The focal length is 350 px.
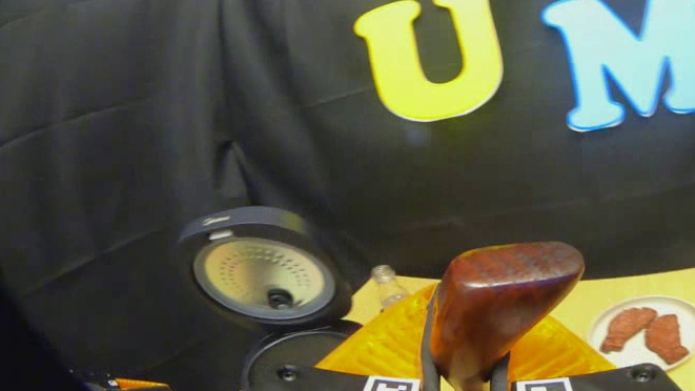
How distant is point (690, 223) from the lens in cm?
41.0

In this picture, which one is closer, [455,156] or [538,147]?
[538,147]

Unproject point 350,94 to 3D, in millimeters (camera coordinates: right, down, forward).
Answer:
(-1, -262, 758)

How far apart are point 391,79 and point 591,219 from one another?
533 millimetres

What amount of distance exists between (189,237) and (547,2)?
0.731 m

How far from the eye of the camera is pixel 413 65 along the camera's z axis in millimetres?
637

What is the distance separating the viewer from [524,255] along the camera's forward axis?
0.068 m

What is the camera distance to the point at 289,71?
33.17 inches

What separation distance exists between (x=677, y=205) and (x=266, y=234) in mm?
717

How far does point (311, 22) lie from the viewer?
0.755 meters

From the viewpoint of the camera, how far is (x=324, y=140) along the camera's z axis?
0.842 meters

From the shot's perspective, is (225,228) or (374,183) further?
(374,183)

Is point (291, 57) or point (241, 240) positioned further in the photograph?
point (291, 57)

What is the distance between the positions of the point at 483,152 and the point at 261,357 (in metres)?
0.594

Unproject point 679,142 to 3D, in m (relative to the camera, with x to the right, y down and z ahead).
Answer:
(0.595, -0.090, 0.387)

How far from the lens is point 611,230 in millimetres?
517

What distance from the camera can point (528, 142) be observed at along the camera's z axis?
56.2 centimetres

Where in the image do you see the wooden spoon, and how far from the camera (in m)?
(491, 307), 0.064 m
